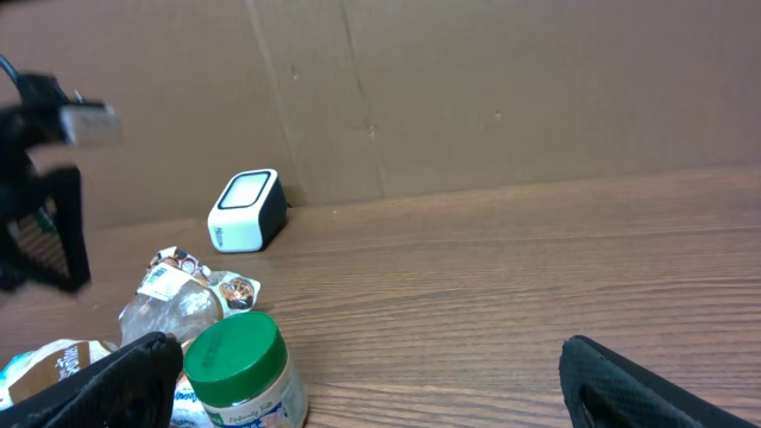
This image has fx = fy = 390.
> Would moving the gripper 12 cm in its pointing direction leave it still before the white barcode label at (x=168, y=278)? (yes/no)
yes
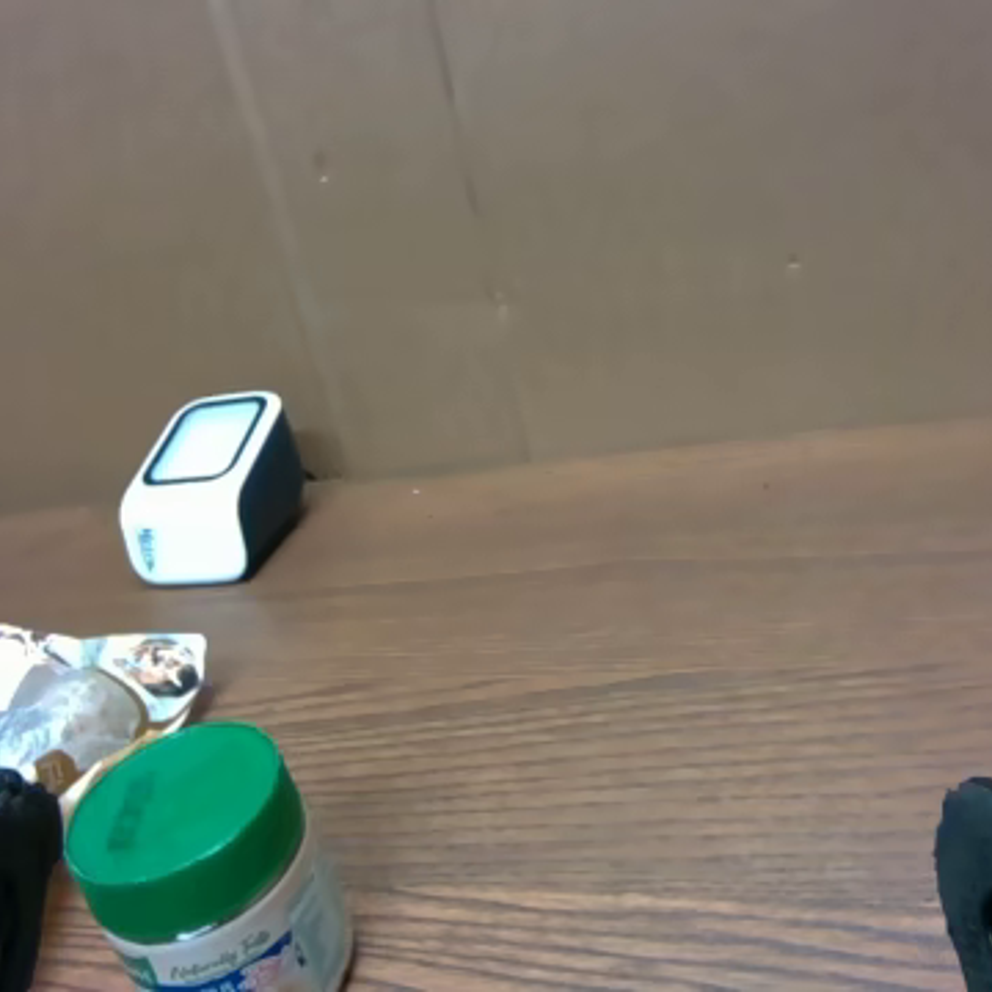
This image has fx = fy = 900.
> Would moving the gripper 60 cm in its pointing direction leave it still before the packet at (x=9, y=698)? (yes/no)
no
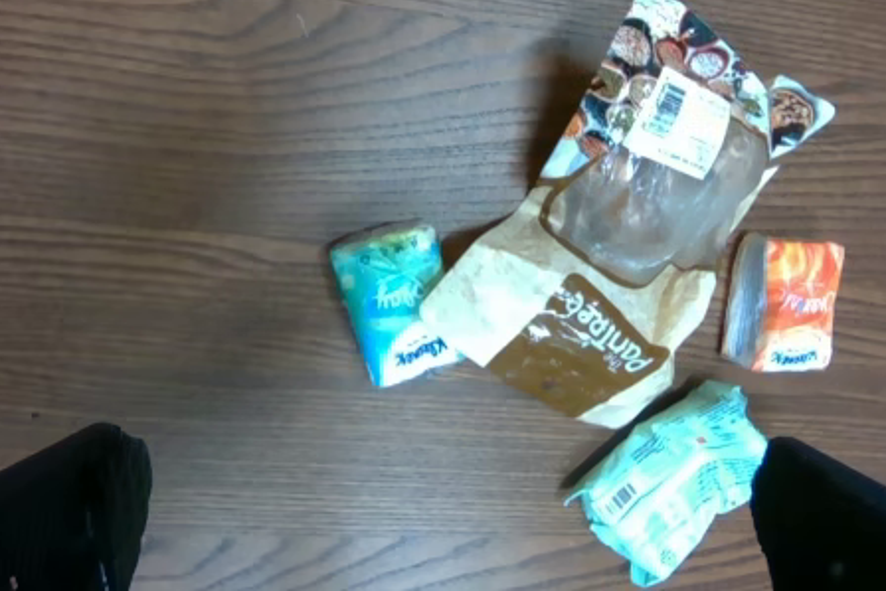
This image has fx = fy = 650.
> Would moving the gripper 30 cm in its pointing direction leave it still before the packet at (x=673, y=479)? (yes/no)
no
